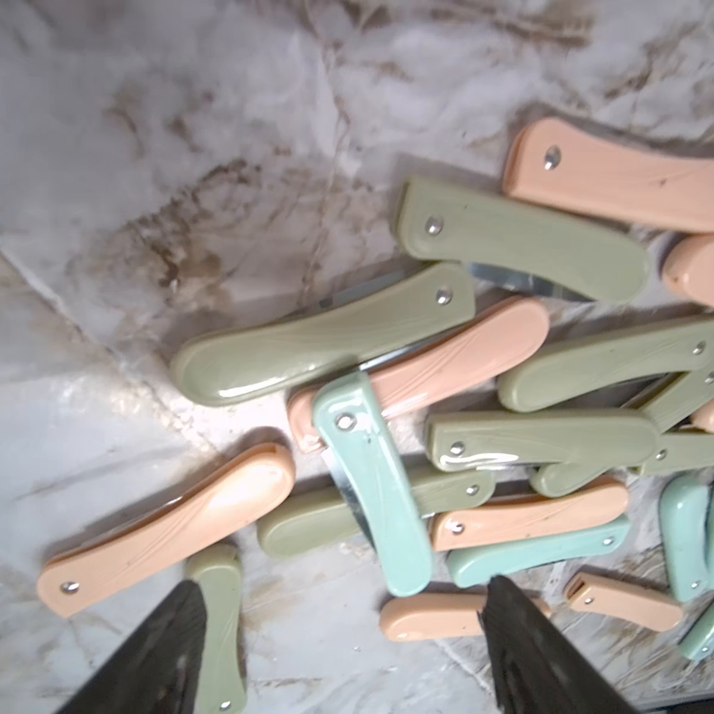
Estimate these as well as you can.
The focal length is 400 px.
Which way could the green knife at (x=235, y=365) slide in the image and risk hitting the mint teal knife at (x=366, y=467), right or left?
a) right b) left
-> a
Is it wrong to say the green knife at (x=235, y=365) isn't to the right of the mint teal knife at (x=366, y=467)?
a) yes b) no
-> b
